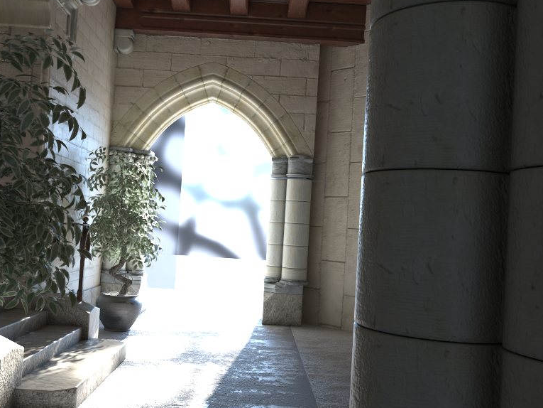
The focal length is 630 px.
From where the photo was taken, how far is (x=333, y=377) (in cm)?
424

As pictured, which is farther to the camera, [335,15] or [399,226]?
[335,15]

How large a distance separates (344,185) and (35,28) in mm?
3374

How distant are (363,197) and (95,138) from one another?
528 cm

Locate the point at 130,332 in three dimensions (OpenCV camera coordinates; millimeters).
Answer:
(-1234, 1125, 5481)

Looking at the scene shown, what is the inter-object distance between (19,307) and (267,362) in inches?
71.5

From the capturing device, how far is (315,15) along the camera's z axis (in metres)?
6.48

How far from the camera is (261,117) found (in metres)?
6.67

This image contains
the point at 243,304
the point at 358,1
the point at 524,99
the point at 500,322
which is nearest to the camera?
the point at 524,99

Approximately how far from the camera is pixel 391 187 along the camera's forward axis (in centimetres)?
90

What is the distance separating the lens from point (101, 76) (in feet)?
19.6

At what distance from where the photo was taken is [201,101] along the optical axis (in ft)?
22.1

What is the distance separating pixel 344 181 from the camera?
653 cm

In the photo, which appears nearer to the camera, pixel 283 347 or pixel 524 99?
pixel 524 99

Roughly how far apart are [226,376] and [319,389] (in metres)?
0.62

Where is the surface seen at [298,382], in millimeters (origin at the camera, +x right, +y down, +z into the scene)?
(173, 1146, 4057)

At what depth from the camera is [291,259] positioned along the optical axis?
6.48 meters

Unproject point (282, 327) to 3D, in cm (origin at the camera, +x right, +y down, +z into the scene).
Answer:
(11, 124, 634)

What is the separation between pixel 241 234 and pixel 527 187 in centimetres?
763

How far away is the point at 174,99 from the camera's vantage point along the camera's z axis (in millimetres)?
6611

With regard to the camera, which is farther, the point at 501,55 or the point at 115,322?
the point at 115,322

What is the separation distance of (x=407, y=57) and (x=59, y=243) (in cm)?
161

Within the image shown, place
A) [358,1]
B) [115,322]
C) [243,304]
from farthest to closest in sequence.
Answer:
[243,304] → [358,1] → [115,322]
